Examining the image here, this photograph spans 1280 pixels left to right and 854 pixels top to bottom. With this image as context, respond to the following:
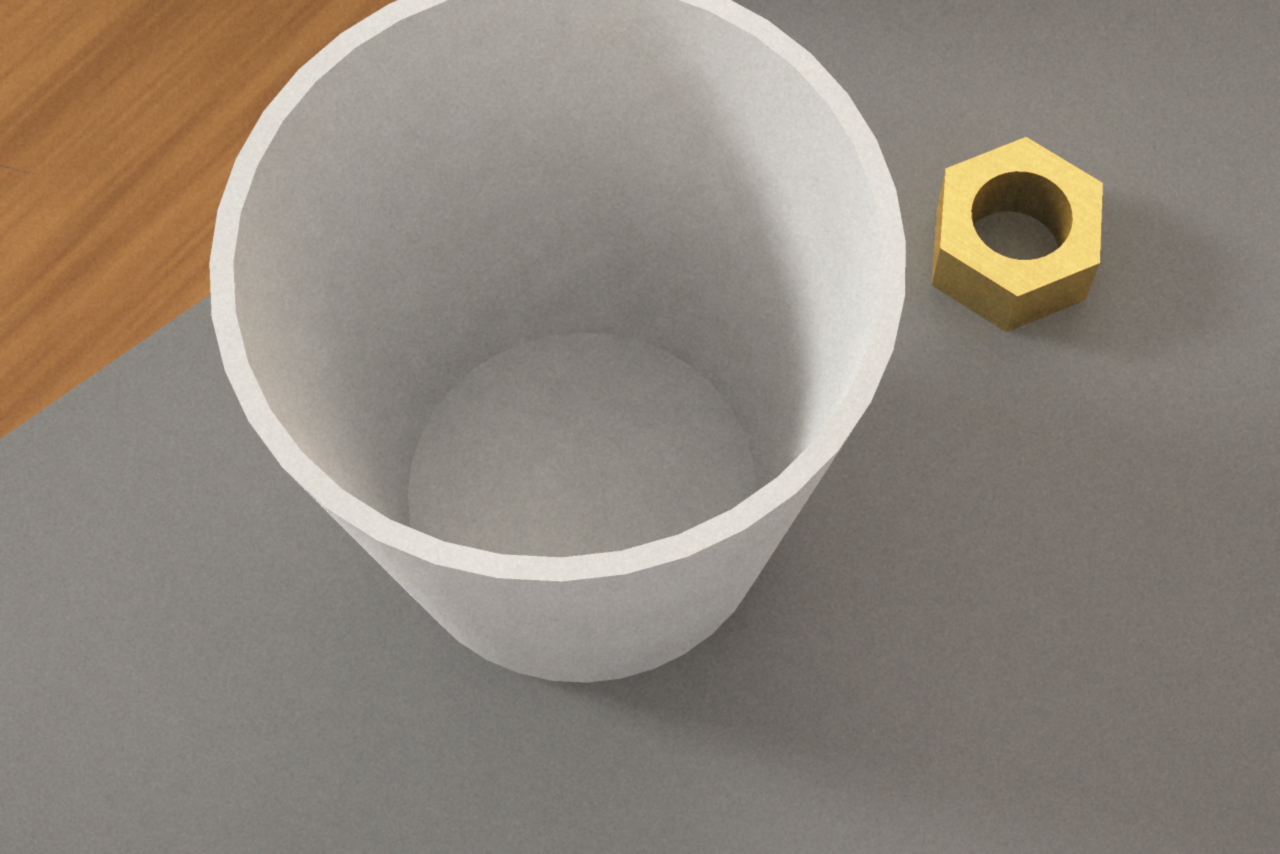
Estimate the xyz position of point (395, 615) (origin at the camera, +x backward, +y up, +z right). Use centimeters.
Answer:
(-35.1, -3.0, -3.9)

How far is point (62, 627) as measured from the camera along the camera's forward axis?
0.351 metres

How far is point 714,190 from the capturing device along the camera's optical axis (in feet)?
1.062

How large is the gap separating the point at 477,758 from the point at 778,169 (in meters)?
0.103

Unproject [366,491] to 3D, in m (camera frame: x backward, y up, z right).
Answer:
(-0.325, -0.009, -0.040)

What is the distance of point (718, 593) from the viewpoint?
12.04 inches

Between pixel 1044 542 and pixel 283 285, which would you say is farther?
pixel 1044 542

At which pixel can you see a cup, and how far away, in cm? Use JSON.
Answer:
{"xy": [560, 309], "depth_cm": 36.0}

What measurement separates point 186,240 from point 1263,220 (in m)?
0.183

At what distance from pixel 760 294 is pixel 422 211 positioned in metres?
0.051

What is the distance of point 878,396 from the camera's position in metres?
0.364

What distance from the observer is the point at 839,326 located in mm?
302

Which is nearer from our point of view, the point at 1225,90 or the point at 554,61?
the point at 554,61

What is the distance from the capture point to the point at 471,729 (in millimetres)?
343

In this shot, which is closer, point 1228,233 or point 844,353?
point 844,353

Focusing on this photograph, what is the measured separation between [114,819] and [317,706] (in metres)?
0.035

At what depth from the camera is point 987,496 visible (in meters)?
0.357

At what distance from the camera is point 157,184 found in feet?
1.256
